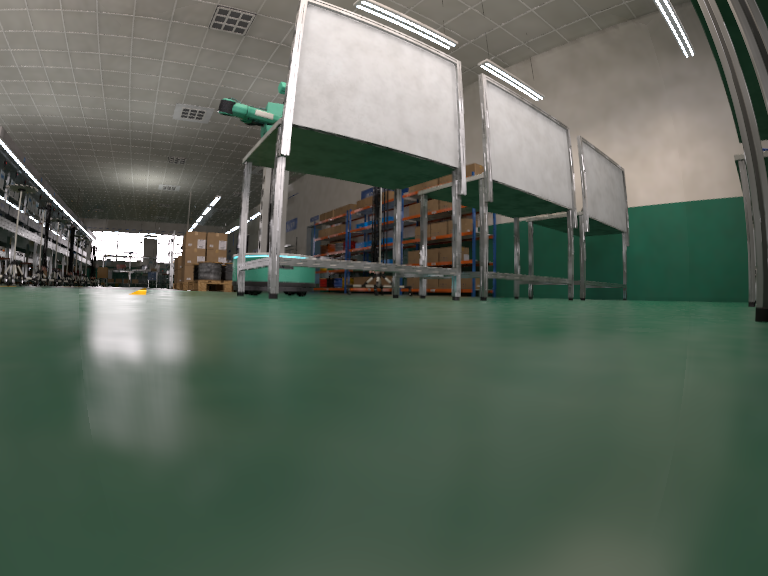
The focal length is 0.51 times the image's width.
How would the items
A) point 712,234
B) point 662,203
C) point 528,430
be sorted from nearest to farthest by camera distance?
point 528,430
point 712,234
point 662,203

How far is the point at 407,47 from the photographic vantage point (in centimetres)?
207.9

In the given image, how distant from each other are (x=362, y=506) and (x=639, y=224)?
5201 millimetres

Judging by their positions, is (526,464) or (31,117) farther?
(31,117)

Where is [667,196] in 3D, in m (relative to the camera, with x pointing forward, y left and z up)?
(3.749, -3.431, 1.107)

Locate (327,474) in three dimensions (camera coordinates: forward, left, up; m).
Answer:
(0.078, 0.012, -0.041)

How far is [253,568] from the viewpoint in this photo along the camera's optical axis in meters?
0.04

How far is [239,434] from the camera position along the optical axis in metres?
0.10

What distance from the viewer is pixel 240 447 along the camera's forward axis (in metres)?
0.09

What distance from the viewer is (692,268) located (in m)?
3.51

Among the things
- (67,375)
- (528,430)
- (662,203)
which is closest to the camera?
(528,430)

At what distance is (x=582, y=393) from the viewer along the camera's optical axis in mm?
142

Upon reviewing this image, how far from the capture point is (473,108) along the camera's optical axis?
642.3cm

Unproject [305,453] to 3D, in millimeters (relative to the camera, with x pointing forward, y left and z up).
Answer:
(89, 19, -41)

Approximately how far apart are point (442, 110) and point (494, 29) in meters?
3.88

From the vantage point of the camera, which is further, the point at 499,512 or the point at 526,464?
the point at 526,464

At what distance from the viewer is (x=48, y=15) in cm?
312.3

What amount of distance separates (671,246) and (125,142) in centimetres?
1198.6

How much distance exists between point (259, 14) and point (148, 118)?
4.71 m

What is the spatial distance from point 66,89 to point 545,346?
358.62 inches

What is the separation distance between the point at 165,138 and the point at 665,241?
35.592 ft

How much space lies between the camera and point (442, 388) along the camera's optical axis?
0.524 ft
